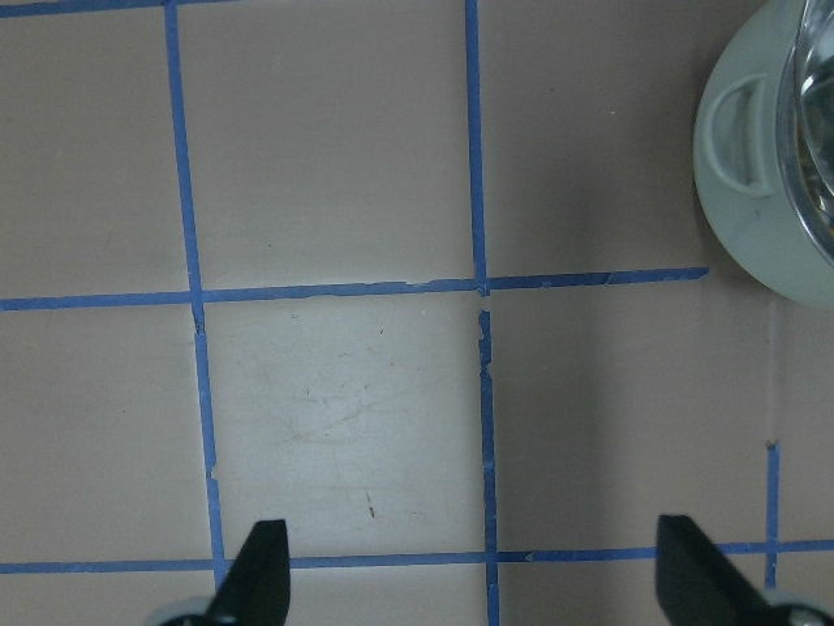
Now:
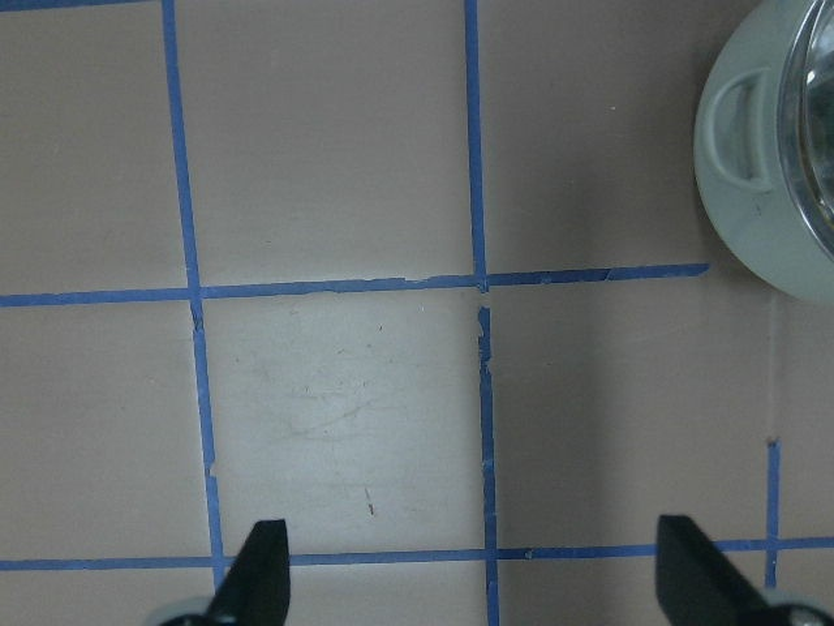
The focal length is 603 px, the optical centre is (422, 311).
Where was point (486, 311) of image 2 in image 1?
[487, 314]
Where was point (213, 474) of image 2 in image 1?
[214, 476]
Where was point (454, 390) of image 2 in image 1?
[454, 393]
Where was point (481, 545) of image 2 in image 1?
[481, 548]
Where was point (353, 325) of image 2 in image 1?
[354, 328]
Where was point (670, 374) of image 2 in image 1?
[670, 378]
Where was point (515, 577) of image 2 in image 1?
[516, 580]
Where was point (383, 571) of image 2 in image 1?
[384, 574]
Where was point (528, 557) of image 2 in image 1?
[528, 560]
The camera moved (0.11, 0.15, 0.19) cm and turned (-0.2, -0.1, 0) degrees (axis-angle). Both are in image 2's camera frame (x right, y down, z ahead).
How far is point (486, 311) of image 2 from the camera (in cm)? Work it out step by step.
Match in image 1: (487, 314)
Lens distortion: small
Without the rotation = (487, 314) rotated by (0.2, 0.1, 0) degrees = (488, 312)
Parallax in x = 488 − 486 = 2 px, too small to triangulate
Estimated depth ≈ 49.9 cm
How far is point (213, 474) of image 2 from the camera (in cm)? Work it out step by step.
Match in image 1: (214, 476)
Lens distortion: small
Without the rotation = (214, 476) rotated by (0.2, 0.1, 0) degrees = (215, 474)
Parallax in x = 215 − 213 = 2 px, too small to triangulate
Estimated depth ≈ 52.5 cm
